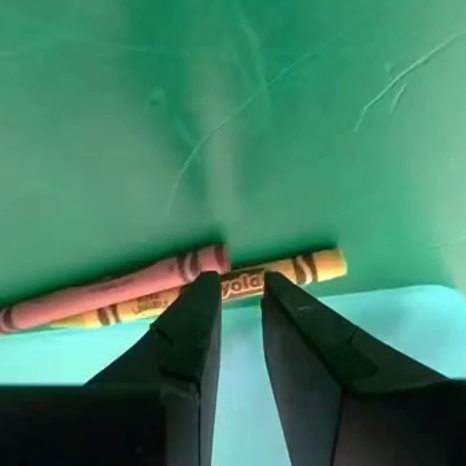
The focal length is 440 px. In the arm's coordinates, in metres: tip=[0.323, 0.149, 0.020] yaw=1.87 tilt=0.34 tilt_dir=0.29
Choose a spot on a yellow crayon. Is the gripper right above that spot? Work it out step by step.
Yellow crayon: at (319, 266)
Spot straight below the gripper: (245, 238)
Gap right in the image ≈ 0.023 m
Gap up in the image ≈ -0.008 m
Image right, in the arm's axes = (cos(yaw), sin(yaw)) = (cos(1.87), sin(1.87)) = (-0.295, 0.956)
Image up, in the arm's axes = (-sin(yaw), cos(yaw)) = (-0.956, -0.295)
Move = gap right · image right + gap up · image up = 0.023 · (-0.295, 0.956) + (-0.008) · (-0.956, -0.295) = (0.001, 0.024) m
Target = tip + move = (0.323, 0.149) + (0.001, 0.024) = (0.324, 0.173) m
Length of the move = √(0.001² + 0.024²) = 0.024 m
Lined up (within 0.02 m)? 0.024 ≥ 0.02, so no
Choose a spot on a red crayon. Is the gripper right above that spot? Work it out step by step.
Red crayon: at (174, 271)
Spot straight below the gripper: (245, 238)
Gap right in the image ≈ -0.020 m
Gap up in the image ≈ -0.006 m
Image right, in the arm's axes = (cos(yaw), sin(yaw)) = (cos(1.87), sin(1.87)) = (-0.295, 0.956)
Image up, in the arm's axes = (-sin(yaw), cos(yaw)) = (-0.956, -0.295)
Move = gap right · image right + gap up · image up = -0.020 · (-0.295, 0.956) + (-0.006) · (-0.956, -0.295) = (0.012, -0.017) m
Target = tip + move = (0.323, 0.149) + (0.012, -0.017) = (0.335, 0.132) m
Length of the move = √(0.012² + (-0.017)²) = 0.021 m
Lined up (within 0.02 m)? 0.021 ≥ 0.02, so no
